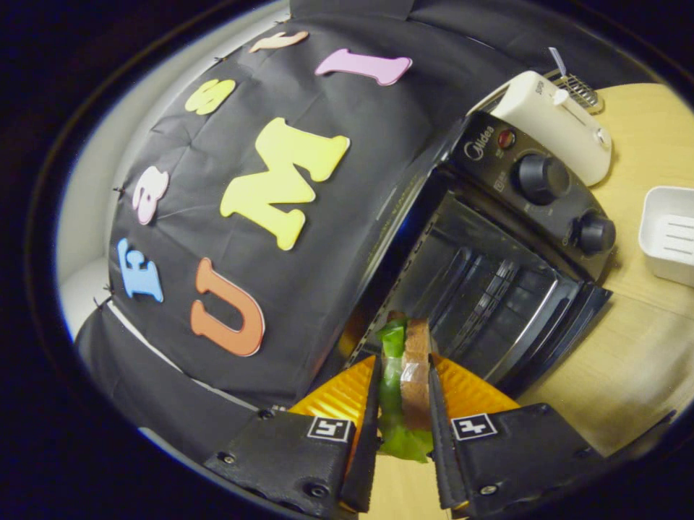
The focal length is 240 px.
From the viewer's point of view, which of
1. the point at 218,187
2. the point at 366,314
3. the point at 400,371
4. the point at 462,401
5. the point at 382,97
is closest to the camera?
the point at 462,401

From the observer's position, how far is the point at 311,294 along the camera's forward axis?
607 mm

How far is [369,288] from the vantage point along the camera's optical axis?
0.135 metres

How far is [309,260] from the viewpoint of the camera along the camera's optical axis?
59.3 centimetres

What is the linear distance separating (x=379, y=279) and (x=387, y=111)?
56.1 cm

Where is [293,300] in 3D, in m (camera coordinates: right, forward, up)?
(-0.149, 0.620, -0.125)

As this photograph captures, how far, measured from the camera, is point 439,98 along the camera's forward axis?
0.431m

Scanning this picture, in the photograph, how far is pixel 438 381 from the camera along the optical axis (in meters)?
0.093

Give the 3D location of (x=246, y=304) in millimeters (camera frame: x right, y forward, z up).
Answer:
(-312, 647, -147)

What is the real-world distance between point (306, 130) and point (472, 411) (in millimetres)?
686

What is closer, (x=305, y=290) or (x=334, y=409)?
(x=334, y=409)

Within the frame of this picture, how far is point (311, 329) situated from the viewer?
62.5 centimetres

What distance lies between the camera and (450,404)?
74mm

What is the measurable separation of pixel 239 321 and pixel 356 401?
0.682 m

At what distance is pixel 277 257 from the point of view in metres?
0.611

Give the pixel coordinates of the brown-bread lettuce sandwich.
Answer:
[414, 372]

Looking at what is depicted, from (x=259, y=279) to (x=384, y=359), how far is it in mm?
575

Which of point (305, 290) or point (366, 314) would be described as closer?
point (366, 314)
